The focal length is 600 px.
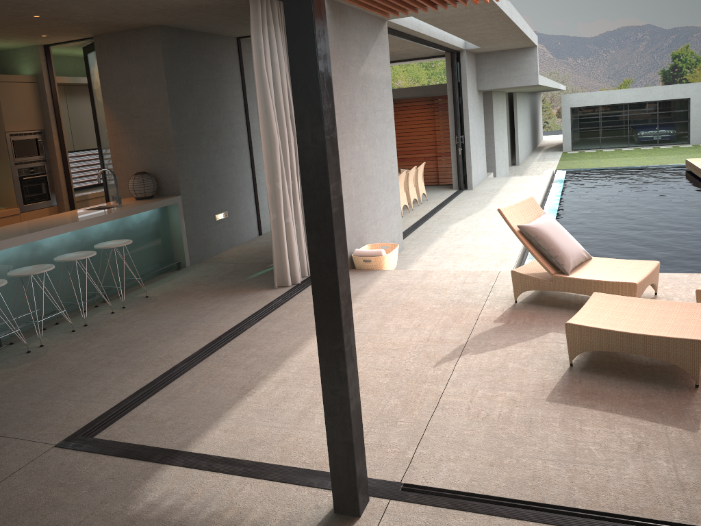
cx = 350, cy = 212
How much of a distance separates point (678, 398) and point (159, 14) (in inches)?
234

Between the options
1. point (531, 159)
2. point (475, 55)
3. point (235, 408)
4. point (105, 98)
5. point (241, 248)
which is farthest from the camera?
point (531, 159)

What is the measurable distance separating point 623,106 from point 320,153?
29.7 m

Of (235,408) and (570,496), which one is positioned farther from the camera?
(235,408)

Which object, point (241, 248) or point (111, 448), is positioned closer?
point (111, 448)

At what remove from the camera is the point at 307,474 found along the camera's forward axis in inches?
116

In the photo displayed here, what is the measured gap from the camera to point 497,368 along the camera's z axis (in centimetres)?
398

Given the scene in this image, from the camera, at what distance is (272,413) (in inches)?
143

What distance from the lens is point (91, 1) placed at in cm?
565

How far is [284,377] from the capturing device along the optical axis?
4.14 meters

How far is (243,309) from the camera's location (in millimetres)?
5645

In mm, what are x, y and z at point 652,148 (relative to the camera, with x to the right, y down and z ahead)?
(13789, -2922, 27663)

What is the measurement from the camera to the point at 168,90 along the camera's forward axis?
7.33 meters

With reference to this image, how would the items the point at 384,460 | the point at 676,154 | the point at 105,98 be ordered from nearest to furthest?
the point at 384,460, the point at 105,98, the point at 676,154

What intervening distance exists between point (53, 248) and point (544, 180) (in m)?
12.0

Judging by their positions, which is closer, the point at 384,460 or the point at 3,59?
the point at 384,460

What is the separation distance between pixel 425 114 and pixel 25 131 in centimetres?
1319

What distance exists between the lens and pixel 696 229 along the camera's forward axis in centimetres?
860

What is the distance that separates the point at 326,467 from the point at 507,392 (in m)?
1.25

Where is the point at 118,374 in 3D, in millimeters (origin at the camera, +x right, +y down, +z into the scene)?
(-1681, 1177, 4375)

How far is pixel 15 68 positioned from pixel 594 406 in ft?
26.5

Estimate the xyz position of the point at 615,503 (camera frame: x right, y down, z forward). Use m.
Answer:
(1.13, 1.24, 2.58)

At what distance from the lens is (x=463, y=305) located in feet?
17.3
